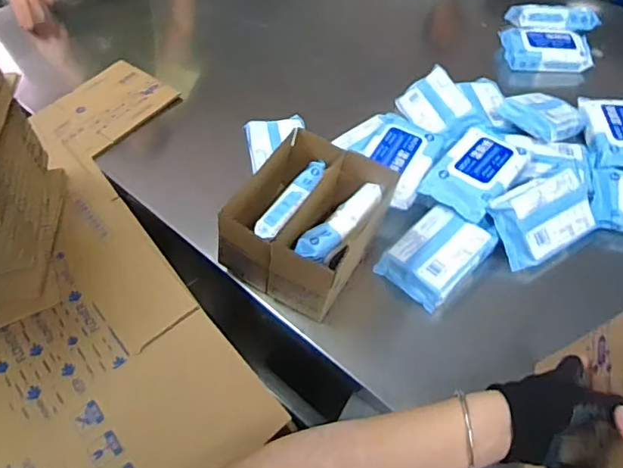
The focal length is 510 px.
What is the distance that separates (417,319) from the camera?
0.743m

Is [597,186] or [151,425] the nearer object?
[151,425]

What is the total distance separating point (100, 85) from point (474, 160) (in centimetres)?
75.4

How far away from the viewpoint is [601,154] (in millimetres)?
866

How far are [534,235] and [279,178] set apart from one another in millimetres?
375

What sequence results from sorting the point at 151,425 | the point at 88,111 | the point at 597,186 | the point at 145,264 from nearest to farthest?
1. the point at 151,425
2. the point at 145,264
3. the point at 597,186
4. the point at 88,111

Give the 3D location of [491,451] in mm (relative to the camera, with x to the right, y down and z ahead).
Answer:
(147, 176, 433)

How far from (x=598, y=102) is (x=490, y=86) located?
0.630 ft

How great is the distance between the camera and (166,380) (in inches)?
22.08

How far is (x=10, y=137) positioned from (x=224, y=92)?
120.4 cm

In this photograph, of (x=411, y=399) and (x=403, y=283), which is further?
(x=403, y=283)

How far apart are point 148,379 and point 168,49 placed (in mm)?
1357

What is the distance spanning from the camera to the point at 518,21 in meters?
1.076

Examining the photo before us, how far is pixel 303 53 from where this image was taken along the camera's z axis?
1.743 metres

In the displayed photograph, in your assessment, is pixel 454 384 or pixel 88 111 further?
pixel 88 111

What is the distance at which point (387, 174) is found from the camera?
0.719 meters

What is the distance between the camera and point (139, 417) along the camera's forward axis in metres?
0.544

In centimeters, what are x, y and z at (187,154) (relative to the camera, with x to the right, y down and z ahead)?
(-42.7, -27.8, 176.5)

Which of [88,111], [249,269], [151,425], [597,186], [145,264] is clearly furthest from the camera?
[88,111]

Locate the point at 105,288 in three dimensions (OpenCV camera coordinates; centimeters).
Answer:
(-25.1, 6.6, 63.6)

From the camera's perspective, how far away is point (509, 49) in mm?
1052

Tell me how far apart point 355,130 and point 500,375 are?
1.465 feet

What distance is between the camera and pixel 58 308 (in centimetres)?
62.3
